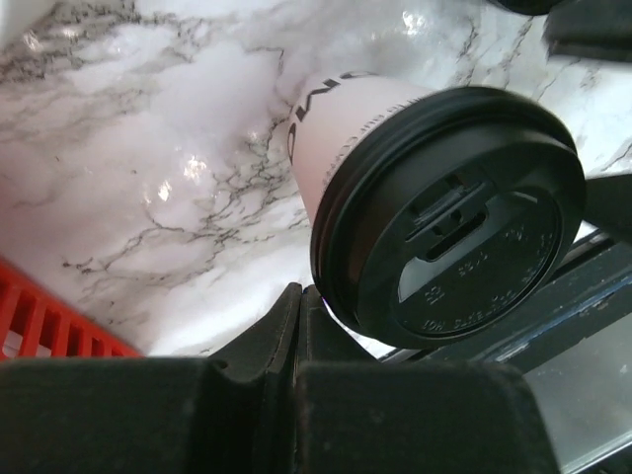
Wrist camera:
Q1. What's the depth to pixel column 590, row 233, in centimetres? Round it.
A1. 32 cm, roughly.

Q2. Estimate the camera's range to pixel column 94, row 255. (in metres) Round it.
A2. I'd estimate 0.21 m.

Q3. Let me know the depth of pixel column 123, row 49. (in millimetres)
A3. 162 mm from the camera.

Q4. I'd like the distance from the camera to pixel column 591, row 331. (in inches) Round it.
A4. It's 16 in away.

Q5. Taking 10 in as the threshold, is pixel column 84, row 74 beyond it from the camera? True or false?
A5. False.

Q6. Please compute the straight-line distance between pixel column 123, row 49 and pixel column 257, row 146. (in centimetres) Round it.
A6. My estimate is 7 cm.

